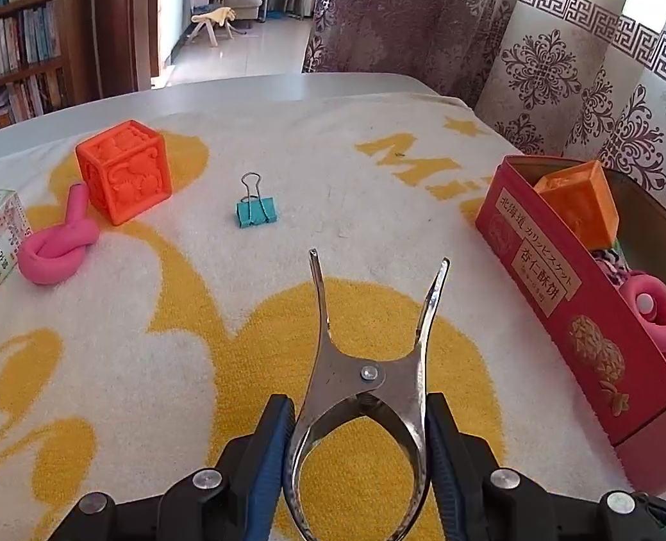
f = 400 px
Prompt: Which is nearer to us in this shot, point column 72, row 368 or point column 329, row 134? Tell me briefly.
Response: Point column 72, row 368, it seems.

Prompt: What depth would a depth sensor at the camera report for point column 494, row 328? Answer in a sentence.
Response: I'd say 0.216 m.

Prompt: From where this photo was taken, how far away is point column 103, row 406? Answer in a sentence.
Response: I'd say 0.158 m.

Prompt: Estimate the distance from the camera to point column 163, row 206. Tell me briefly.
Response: Looks like 0.269 m.

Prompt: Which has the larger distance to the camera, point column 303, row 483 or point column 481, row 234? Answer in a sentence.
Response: Point column 481, row 234 sits farther back.

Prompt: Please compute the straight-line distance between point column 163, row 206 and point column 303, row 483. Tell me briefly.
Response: Close to 0.215 m.

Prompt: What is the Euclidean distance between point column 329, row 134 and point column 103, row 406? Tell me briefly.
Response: About 0.305 m.

